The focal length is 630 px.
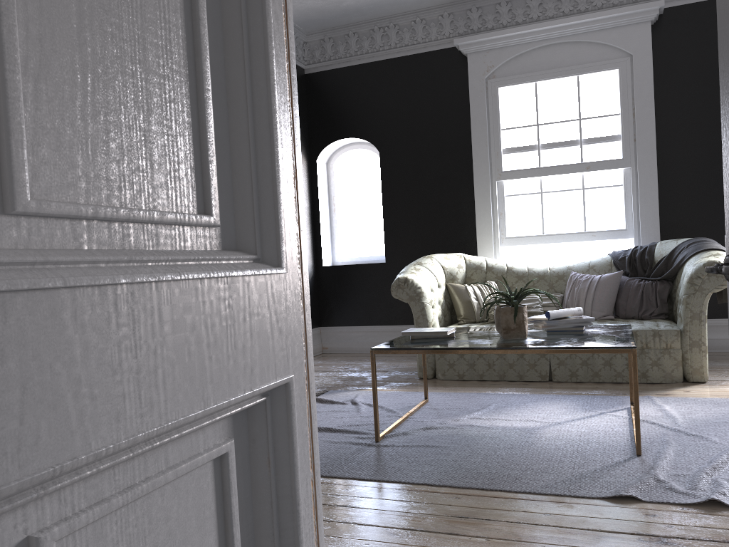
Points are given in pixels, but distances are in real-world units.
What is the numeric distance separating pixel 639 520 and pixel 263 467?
2.07 metres

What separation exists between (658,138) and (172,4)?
657 cm

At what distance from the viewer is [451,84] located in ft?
23.5

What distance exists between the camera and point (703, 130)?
246 inches

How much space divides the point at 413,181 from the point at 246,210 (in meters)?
6.60

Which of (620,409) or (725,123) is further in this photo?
(620,409)

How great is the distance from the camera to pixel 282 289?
946 millimetres

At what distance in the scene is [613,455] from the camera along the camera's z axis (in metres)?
3.25

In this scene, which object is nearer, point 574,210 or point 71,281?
point 71,281

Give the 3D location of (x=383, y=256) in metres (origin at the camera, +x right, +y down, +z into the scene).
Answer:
(0.24, -0.37, 7.86)

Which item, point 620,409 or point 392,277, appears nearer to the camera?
point 620,409

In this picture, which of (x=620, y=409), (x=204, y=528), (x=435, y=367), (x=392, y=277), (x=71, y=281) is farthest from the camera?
(x=392, y=277)

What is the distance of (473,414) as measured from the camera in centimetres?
425

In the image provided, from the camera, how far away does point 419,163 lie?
733cm

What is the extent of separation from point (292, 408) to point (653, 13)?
6652mm

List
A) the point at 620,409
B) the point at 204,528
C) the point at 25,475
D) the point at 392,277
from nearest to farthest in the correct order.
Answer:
the point at 25,475, the point at 204,528, the point at 620,409, the point at 392,277

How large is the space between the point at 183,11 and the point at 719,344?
21.9 feet

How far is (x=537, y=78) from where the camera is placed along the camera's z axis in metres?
6.70

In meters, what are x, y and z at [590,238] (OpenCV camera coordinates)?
(2.38, -0.50, 6.64)

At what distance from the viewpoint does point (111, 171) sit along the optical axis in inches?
27.1

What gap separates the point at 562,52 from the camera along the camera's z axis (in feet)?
21.7

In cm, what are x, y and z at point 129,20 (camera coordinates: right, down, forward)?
(-27, -30, 72)

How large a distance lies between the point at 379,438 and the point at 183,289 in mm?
3168
